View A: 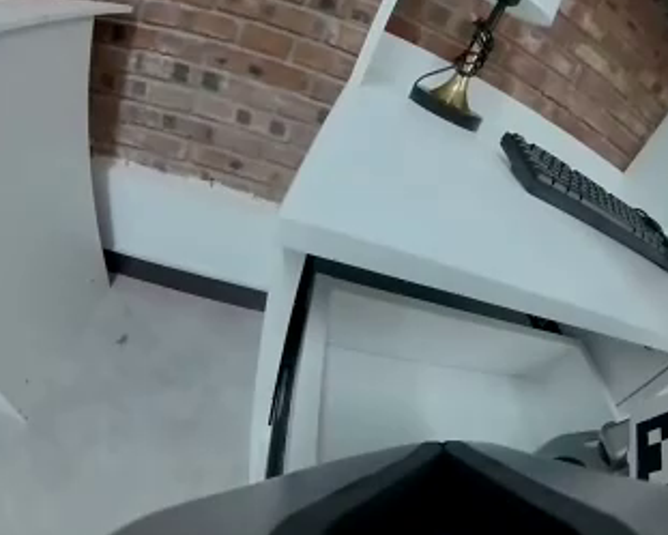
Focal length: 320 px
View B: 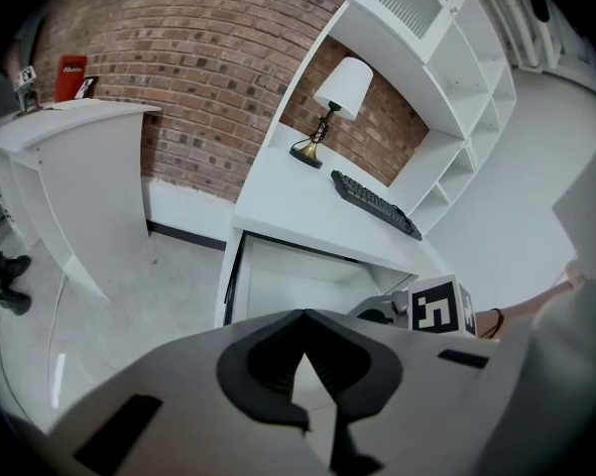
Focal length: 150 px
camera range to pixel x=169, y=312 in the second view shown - 610 mm
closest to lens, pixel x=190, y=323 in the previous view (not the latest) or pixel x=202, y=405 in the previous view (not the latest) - pixel x=202, y=405 in the previous view (not the latest)
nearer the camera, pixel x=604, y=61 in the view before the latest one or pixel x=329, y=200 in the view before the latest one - pixel x=329, y=200 in the view before the latest one
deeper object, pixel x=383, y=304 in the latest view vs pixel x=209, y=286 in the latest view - pixel x=209, y=286 in the latest view
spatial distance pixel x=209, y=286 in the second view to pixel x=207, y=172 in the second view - 642 mm
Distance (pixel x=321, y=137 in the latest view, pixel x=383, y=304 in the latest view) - 532 mm
